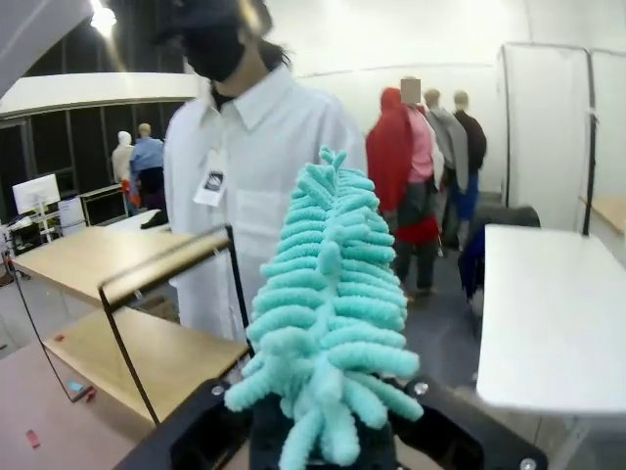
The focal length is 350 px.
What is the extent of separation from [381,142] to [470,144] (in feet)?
4.199

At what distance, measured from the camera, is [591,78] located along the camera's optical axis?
2397 mm

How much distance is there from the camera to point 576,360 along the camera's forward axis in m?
0.592

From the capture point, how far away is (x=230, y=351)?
52.0cm

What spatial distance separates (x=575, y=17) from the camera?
3720 mm

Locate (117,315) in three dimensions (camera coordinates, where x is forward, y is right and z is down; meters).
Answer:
(0.634, -0.399, 0.143)

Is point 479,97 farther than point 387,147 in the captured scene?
Yes

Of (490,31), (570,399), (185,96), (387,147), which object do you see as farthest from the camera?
(185,96)

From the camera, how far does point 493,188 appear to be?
5022mm

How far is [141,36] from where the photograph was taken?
5.334 metres

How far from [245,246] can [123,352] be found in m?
0.376

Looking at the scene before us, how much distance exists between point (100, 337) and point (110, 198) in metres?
6.255

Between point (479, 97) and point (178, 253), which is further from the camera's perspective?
point (479, 97)

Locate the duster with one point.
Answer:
(327, 313)

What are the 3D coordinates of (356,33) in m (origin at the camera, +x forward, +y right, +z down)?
(5.009, 0.705, -3.454)

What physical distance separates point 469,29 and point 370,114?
2204mm

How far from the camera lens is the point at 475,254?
87.18 inches

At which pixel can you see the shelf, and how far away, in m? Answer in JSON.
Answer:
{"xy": [108, 258], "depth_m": 0.429}

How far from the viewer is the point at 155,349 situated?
20.70 inches
